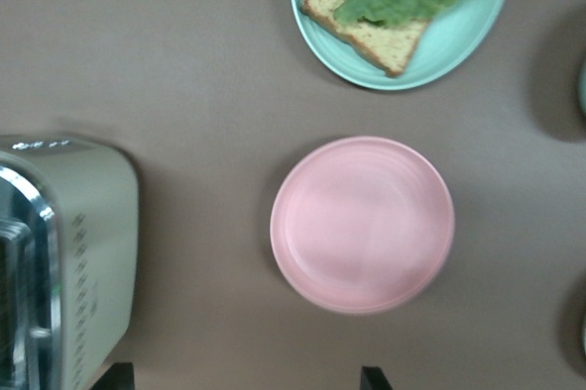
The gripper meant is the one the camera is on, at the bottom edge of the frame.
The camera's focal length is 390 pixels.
Q: The gripper needs to line up with the toaster; what side-to-side move does that take? I need it in mm. Spell it out.
A: left: one hundred forty-nine millimetres
Q: How far do I need to slide sideways to line up with the bread slice? I need it in mm. Spell it out.
A: right: one hundred twenty-two millimetres
Q: Where do I need to move, side to side and up and down, to be pointing at the plate at x=362, y=215? I need it in mm. Spell it out.
A: right: one hundred eleven millimetres and up: sixty-eight millimetres
Q: If the hand keeps moving straight where it points, how far until the fingertips are level with the toaster? I need it in mm. Spell it out.
A: one hundred ten millimetres
Q: Project the fingertip-to-plate at x=362, y=215 vector onto the approach axis: how long is it? I need it in mm. Spell it out.
A: two hundred seventy-four millimetres
Q: Given the gripper's current pointing direction, how far ahead of the fingertips is the bread slice? I need it in mm. Spell it out.
A: two hundred twenty-two millimetres
